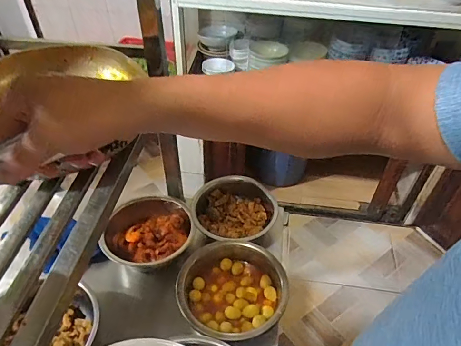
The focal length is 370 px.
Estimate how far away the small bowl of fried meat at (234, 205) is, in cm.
79.6
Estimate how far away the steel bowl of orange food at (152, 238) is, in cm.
76.6
